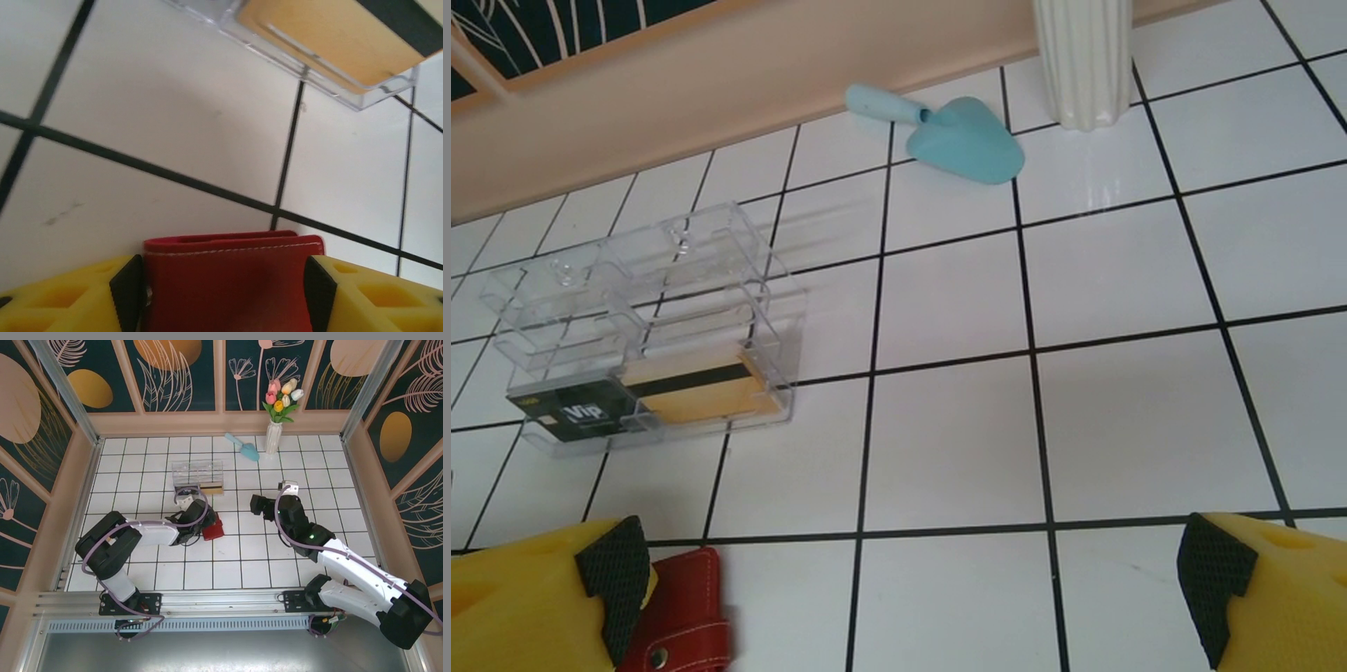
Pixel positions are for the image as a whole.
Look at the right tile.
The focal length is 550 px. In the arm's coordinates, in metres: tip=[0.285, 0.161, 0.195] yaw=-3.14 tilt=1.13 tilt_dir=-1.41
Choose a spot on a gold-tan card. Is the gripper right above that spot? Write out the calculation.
Gold-tan card: pixel (700, 392)
Spot straight below the gripper: (1055, 669)
Error right in the image ≈ -0.186 m
Error up in the image ≈ 0.153 m
Image right, in the arm's axes = (cos(yaw), sin(yaw)) = (cos(-3.14), sin(-3.14)) = (-1.000, -0.002)
Image up, in the arm's axes = (-sin(yaw), cos(yaw)) = (0.002, -1.000)
Move = error right × image right + error up × image up = -0.186 × (-1.000, -0.002) + 0.153 × (0.002, -1.000) = (0.186, -0.153) m
New position = tip + move = (0.285, 0.161) + (0.186, -0.153) = (0.471, 0.008) m
Length of the move = √(0.186² + (-0.153)²) = 0.241 m
Lined up (within 0.02 m)? 0.241 ≥ 0.02, so no
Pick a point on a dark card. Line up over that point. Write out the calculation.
Dark card: pixel (580, 413)
Spot straight below the gripper: (1055, 669)
Error right in the image ≈ -0.286 m
Error up in the image ≈ 0.158 m
Image right, in the arm's axes = (cos(yaw), sin(yaw)) = (cos(-3.14), sin(-3.14)) = (-1.000, -0.002)
Image up, in the arm's axes = (-sin(yaw), cos(yaw)) = (0.002, -1.000)
Move = error right × image right + error up × image up = -0.286 × (-1.000, -0.002) + 0.158 × (0.002, -1.000) = (0.286, -0.157) m
New position = tip + move = (0.285, 0.161) + (0.286, -0.157) = (0.571, 0.004) m
Length of the move = √(0.286² + (-0.157)²) = 0.326 m
Already lined up (within 0.02 m)? 0.326 ≥ 0.02, so no
